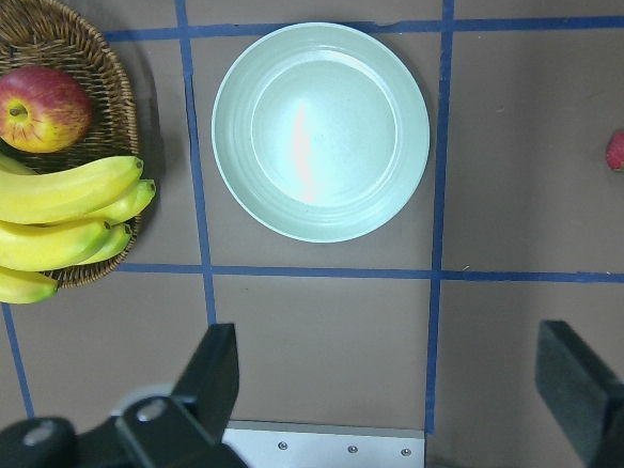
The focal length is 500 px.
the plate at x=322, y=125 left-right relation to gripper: left
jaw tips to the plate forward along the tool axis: 12.7 inches
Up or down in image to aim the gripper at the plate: up
